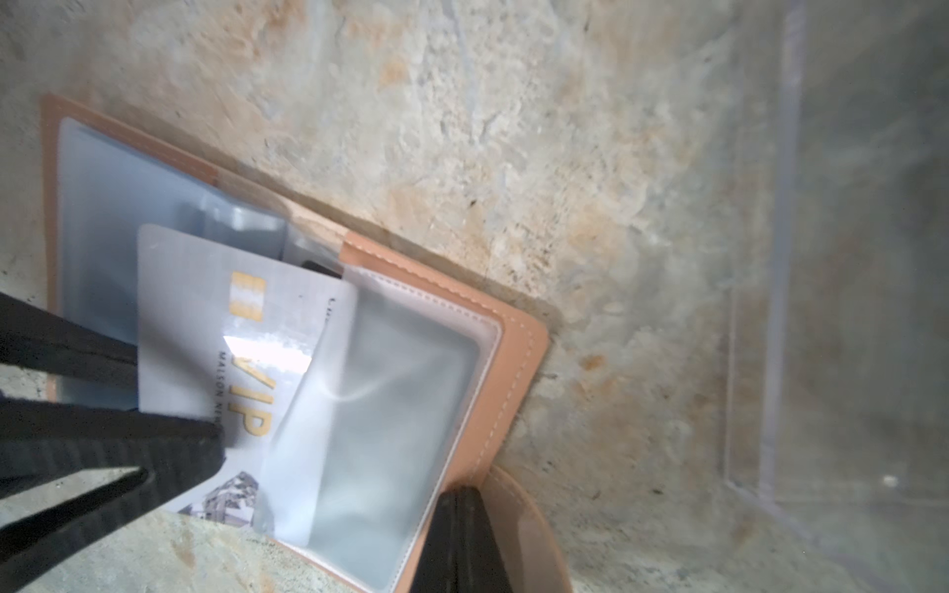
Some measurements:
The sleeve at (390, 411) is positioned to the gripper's left.
